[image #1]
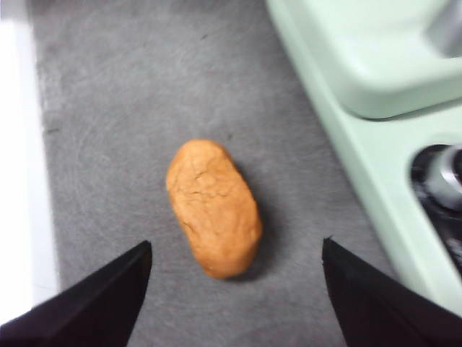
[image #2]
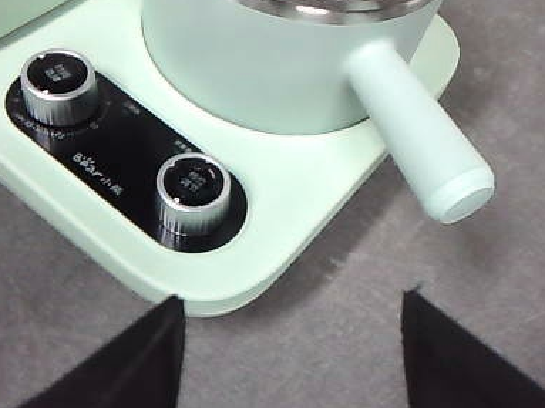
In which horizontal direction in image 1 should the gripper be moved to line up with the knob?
right
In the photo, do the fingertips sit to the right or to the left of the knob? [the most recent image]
right
